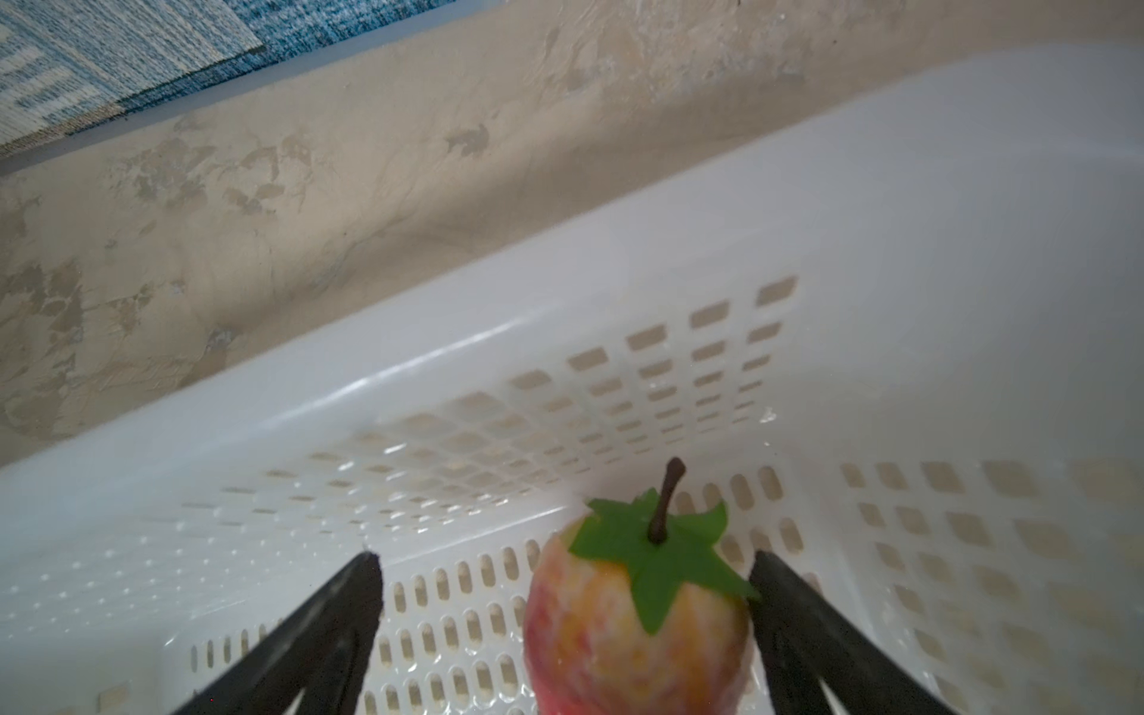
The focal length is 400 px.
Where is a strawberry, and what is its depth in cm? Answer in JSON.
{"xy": [632, 624], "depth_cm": 8.2}
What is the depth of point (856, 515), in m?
0.124
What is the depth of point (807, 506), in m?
0.130
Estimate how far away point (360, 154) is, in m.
0.209
